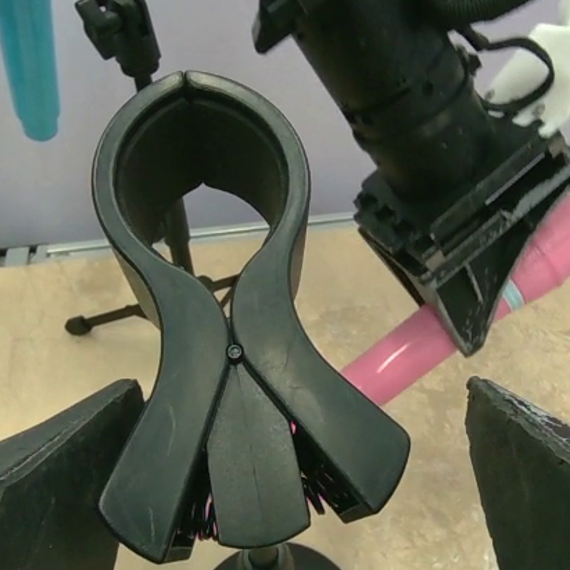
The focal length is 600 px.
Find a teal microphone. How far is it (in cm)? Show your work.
Location: (24, 21)
Endpoints: (5, 64), (54, 55)
Apparent size = √((54 − 5)² + (64 − 55)²) = 50 px
Physical size ≈ 3.1 cm
Depth = focal length × physical size ÷ apparent size = 600 × 3.1 ÷ 50 = 37.2 cm
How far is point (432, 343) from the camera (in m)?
0.349
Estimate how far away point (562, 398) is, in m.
0.481
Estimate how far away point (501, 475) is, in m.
0.120
